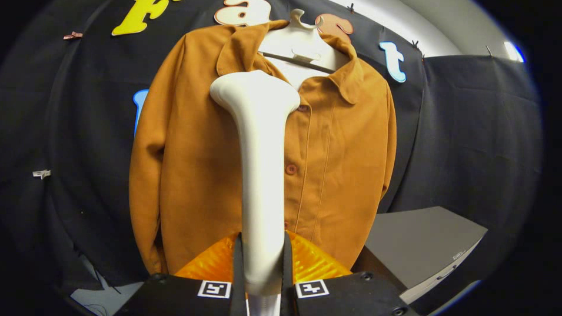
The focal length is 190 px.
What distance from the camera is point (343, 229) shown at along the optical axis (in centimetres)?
29.5

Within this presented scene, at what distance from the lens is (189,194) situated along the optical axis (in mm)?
232

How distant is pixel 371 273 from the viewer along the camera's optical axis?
6.9 cm

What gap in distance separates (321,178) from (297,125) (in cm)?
9.2

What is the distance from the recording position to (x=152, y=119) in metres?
0.212

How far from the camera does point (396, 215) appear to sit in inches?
18.87

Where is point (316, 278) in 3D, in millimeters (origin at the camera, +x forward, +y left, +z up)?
(79, -19, -70)

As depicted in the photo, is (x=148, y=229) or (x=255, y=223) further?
(x=148, y=229)

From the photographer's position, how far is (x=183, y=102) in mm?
217

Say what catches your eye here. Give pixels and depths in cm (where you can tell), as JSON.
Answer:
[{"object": "hanger", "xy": [298, 43]}, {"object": "white steamer", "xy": [258, 166], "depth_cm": 12.6}]

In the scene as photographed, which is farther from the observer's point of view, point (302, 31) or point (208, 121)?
point (302, 31)

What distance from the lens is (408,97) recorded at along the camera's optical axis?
86.2cm

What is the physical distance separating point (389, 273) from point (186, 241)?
0.343 m

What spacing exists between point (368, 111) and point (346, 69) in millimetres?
86

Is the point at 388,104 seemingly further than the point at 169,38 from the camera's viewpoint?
No

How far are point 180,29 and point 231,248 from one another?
781 millimetres

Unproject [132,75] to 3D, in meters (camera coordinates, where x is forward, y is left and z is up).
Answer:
(0.455, 0.504, 0.327)

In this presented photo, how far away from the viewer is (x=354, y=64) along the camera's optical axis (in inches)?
10.45
